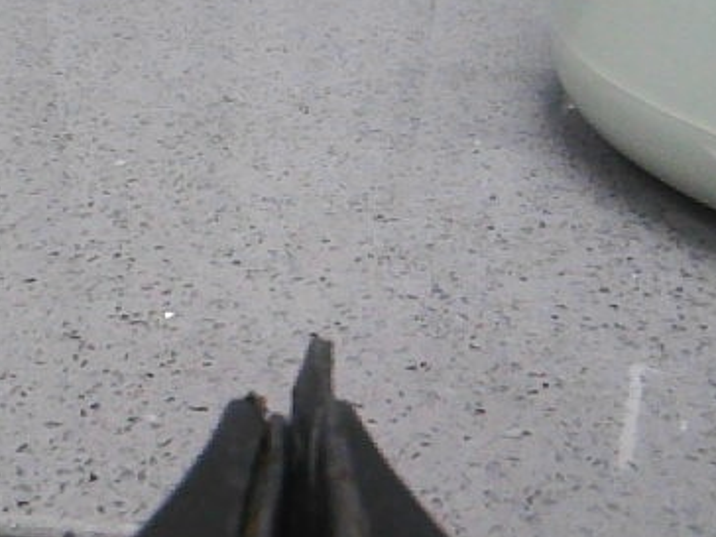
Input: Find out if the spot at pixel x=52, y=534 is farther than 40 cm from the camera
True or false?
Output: False
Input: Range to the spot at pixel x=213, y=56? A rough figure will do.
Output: 40 cm
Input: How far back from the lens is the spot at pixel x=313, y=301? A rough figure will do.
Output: 25 cm
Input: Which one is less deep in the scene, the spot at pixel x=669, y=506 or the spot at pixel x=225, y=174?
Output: The spot at pixel x=669, y=506
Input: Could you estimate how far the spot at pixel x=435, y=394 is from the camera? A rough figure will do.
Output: 22 cm
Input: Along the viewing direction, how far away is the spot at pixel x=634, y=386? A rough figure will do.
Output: 23 cm
